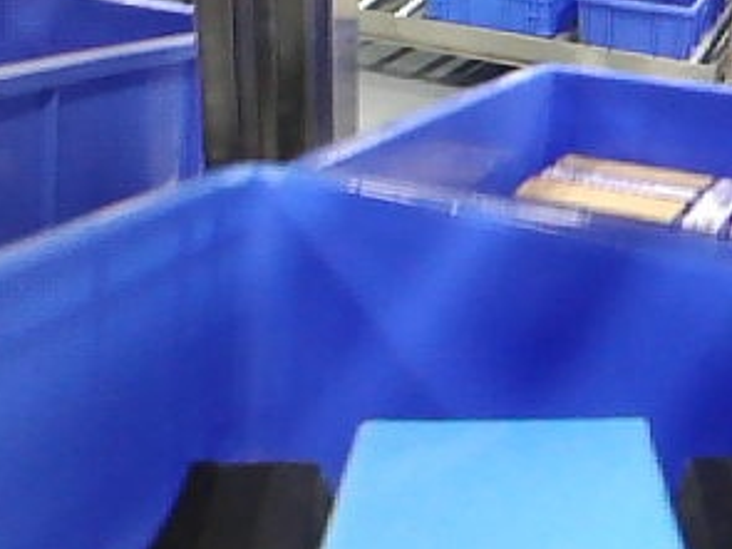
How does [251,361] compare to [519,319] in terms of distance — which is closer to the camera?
[519,319]

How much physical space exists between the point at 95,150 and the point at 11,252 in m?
0.439

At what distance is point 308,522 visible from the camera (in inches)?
4.19

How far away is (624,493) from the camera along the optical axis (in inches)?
4.26

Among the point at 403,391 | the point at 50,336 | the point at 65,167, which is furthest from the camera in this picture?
the point at 65,167

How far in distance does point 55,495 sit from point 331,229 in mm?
183

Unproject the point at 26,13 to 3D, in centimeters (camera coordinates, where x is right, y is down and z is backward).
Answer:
(-31.3, -24.3, -117.5)

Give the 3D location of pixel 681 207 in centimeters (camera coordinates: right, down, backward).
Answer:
(23.9, -5.0, -91.6)

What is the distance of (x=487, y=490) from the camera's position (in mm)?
110

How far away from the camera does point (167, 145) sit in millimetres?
993

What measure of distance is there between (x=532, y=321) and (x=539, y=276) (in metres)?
0.024

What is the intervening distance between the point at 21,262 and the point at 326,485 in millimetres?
398

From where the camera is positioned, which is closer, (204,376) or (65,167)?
(204,376)

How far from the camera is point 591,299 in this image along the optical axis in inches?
22.90

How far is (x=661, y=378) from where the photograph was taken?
578 mm

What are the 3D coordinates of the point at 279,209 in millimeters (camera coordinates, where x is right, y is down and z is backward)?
(-44, -33, -632)

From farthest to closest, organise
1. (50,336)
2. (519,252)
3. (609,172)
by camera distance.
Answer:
(609,172) → (519,252) → (50,336)

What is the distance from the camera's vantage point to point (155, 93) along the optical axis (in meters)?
0.962

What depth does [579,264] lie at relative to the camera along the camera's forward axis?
0.580 m

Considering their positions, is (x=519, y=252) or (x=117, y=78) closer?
(x=519, y=252)

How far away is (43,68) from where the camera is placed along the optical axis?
83.6cm

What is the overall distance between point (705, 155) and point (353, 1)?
32.1 cm

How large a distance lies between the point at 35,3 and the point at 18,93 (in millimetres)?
378
